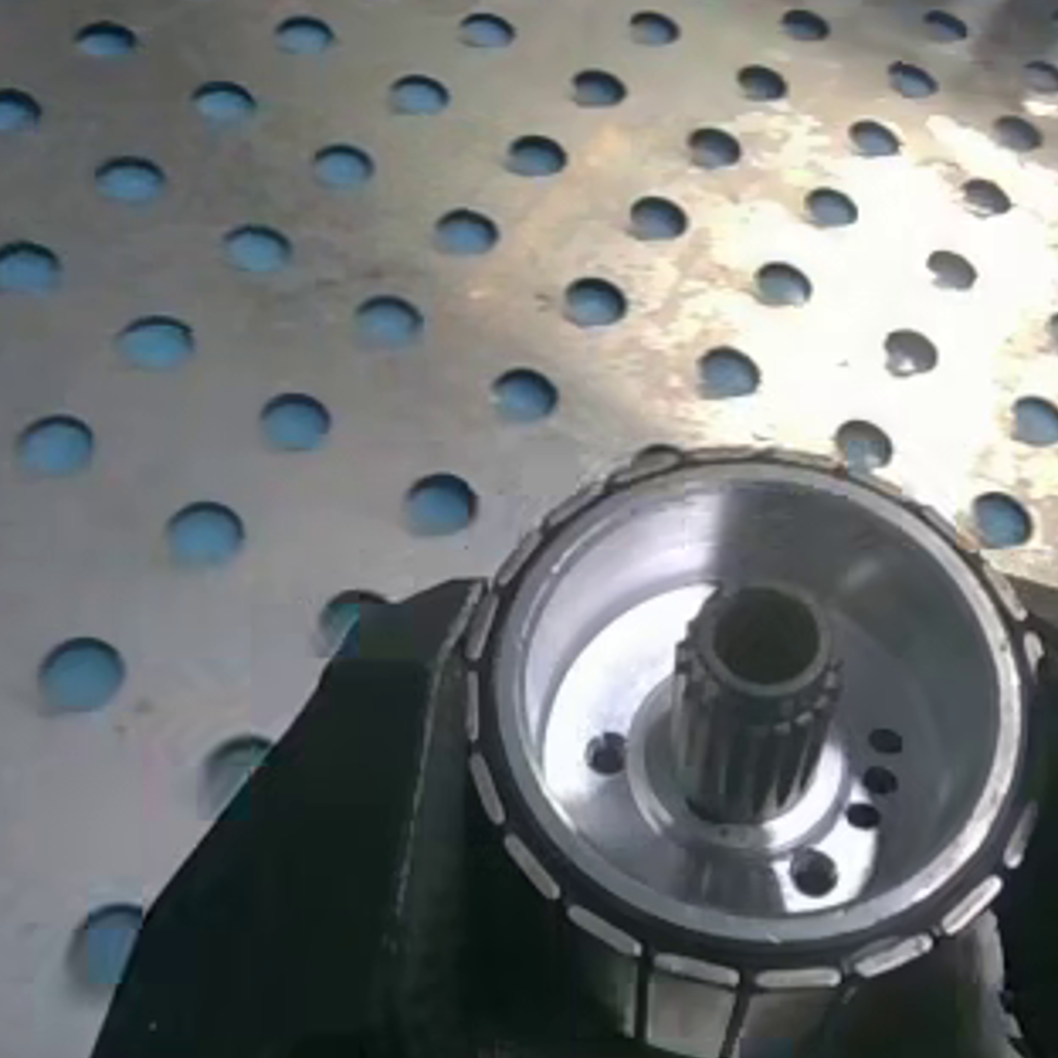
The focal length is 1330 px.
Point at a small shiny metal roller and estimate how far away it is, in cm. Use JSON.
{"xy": [757, 751], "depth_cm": 8.6}
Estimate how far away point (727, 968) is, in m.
0.083
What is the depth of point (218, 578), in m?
0.114
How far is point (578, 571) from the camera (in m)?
0.097
